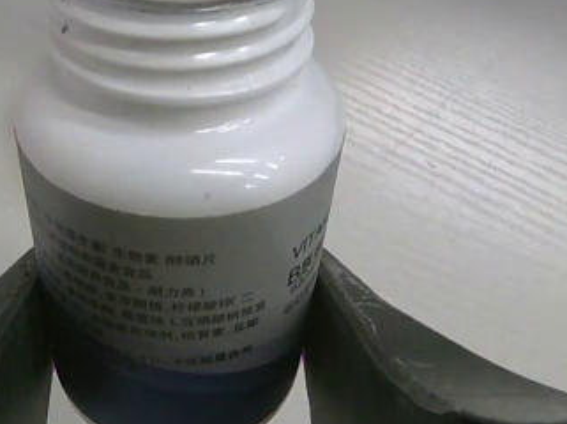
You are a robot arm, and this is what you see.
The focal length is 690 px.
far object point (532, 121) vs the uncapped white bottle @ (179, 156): point (532, 121)
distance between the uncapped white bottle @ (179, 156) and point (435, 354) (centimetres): 4.2
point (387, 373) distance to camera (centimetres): 8.6
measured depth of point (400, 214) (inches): 13.2
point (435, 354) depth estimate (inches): 3.6
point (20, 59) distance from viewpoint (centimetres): 32.6
